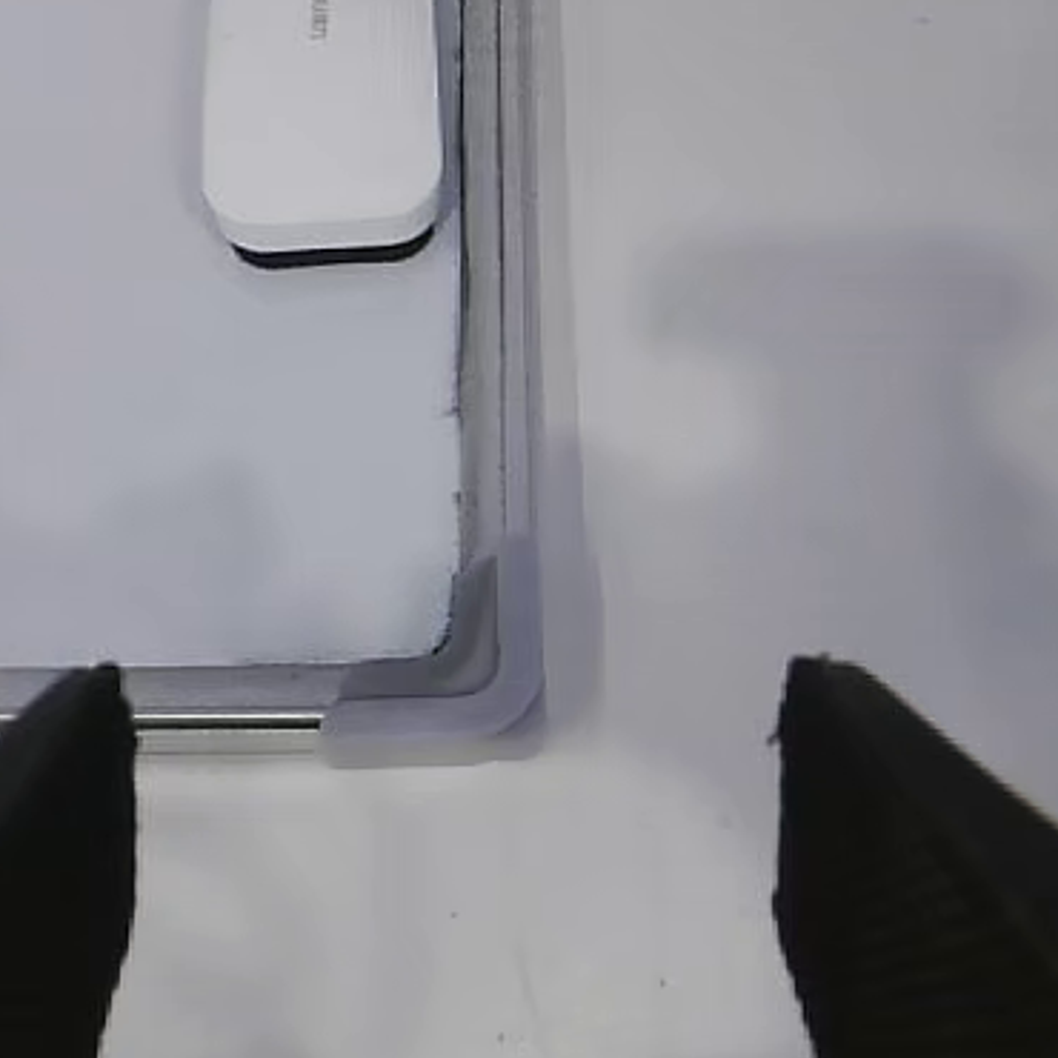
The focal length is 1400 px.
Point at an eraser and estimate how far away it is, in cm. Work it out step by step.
Pixel: (327, 78)
Edges: (204, 78), (439, 67)
Size in pixels = √((439 − 204)² + (78 − 67)²) = 235 px
Physical size ≈ 6.1 cm
Depth = focal length × physical size ÷ size in pixels = 1400 × 6.1 ÷ 235 = 36.3 cm
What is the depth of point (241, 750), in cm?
29.7
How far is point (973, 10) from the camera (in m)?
0.401
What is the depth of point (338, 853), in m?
0.287
